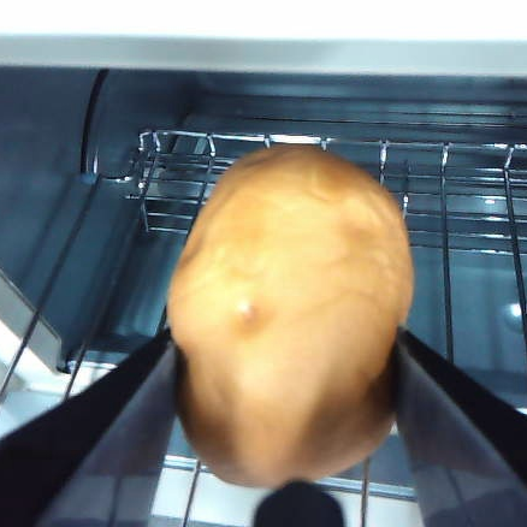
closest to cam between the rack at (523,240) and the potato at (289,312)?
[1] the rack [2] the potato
2
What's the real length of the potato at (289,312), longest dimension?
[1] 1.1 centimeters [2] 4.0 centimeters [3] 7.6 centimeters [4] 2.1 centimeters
3
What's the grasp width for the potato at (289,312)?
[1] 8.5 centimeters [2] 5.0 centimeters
2
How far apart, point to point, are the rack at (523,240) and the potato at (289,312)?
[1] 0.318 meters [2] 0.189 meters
2
